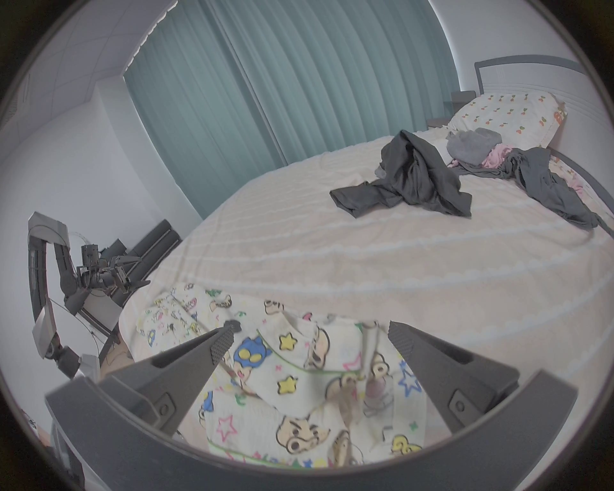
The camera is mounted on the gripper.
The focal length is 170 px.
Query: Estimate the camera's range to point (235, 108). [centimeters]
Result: ~121.2 centimeters
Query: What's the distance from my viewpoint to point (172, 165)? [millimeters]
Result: ~1776 millimeters
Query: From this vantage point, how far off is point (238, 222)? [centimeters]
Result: ~63.3 centimeters
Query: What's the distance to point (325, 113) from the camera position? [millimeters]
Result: ~1130 millimeters
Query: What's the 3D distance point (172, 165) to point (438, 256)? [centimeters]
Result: ~284.0 centimeters
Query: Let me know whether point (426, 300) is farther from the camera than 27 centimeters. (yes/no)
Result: no
